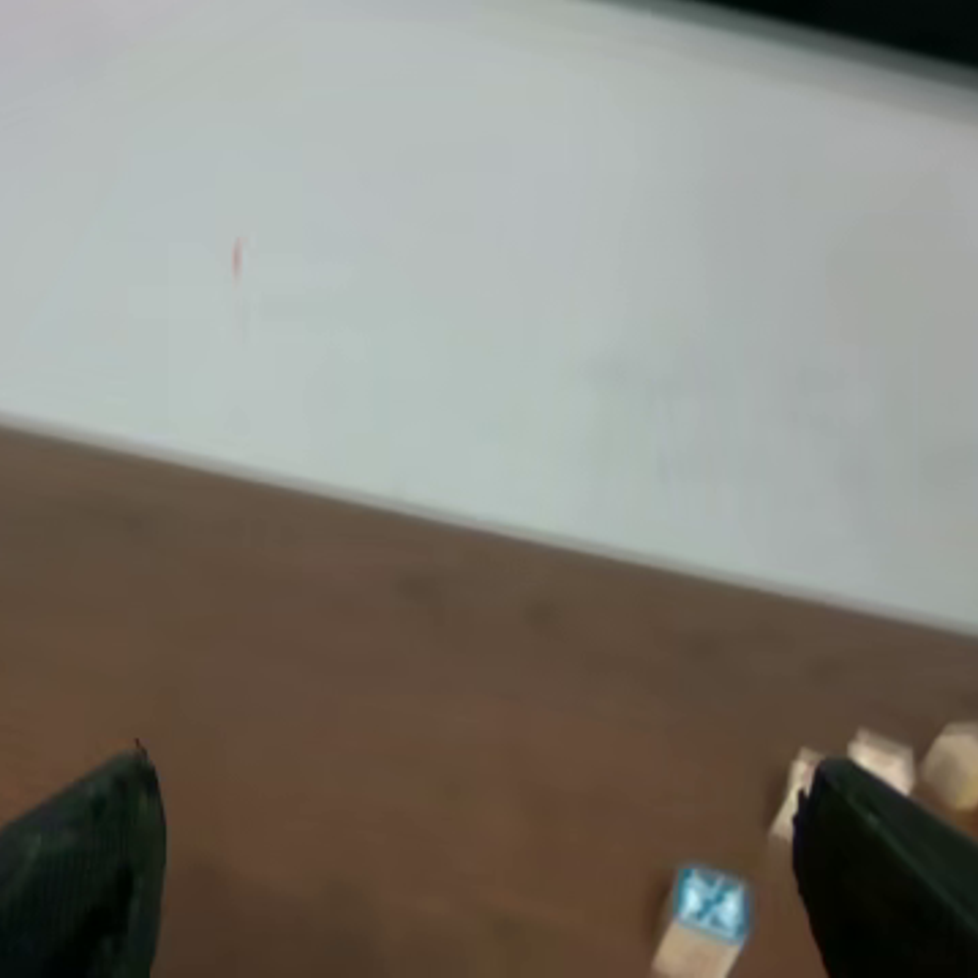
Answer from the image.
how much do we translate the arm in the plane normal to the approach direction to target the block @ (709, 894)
Right: 9.8 centimetres, then down: 25.1 centimetres.

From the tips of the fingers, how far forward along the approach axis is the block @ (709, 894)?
19.2 centimetres.

